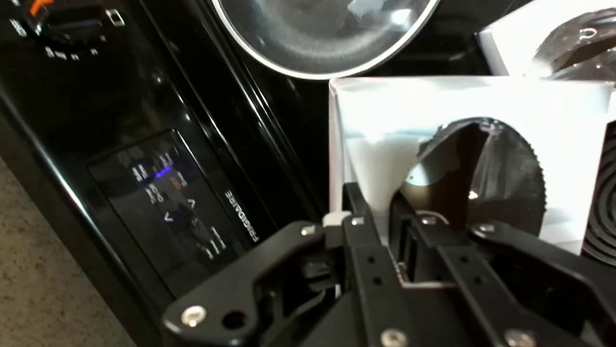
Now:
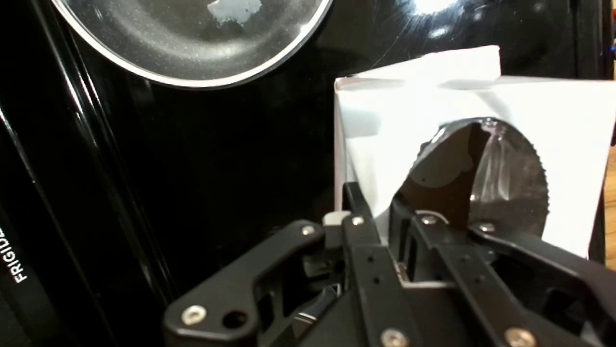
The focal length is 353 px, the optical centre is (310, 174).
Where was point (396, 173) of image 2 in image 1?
moved
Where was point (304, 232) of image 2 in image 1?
on the gripper
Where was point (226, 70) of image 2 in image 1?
[367, 54]
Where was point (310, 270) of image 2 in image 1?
on the gripper
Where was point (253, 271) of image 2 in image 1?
on the gripper
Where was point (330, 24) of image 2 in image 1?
out of view
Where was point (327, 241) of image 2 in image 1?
on the gripper
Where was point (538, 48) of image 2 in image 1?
out of view
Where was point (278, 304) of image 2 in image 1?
on the gripper
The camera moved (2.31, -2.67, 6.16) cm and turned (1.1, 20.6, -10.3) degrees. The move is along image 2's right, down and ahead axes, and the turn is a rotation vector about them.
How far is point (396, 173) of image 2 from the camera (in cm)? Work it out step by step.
Match in image 1: it moved, so can't triangulate
Estimated depth ≈ 15.3 cm
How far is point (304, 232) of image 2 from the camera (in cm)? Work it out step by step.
Match in image 1: it moves with the camera, so can't triangulate
Estimated depth ≈ 11.7 cm
